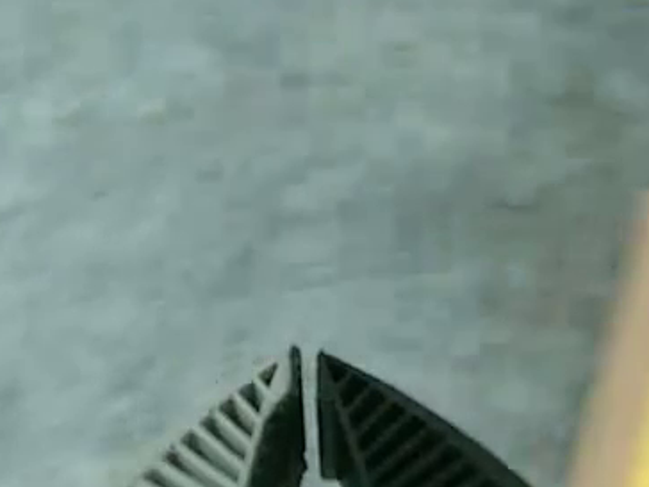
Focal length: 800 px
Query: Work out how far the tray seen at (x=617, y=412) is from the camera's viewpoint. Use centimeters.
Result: It's 18.4 cm away.
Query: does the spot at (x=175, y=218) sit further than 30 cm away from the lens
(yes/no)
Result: no
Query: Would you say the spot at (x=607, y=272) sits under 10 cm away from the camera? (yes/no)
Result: no
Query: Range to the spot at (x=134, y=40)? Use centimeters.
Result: Somewhere near 19.8 cm.
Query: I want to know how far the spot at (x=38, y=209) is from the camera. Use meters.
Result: I'd estimate 0.197 m.
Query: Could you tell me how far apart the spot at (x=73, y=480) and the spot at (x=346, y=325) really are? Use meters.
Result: About 0.074 m.
